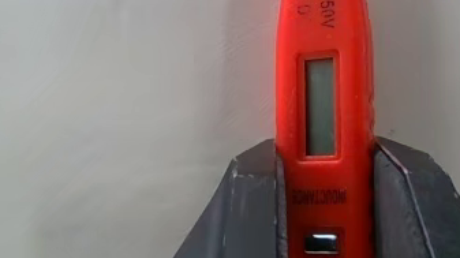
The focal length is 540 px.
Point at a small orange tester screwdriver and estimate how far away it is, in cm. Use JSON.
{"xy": [325, 118], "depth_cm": 9.0}
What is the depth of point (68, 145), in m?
0.10
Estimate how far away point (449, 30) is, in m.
0.11
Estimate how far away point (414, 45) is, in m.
0.11
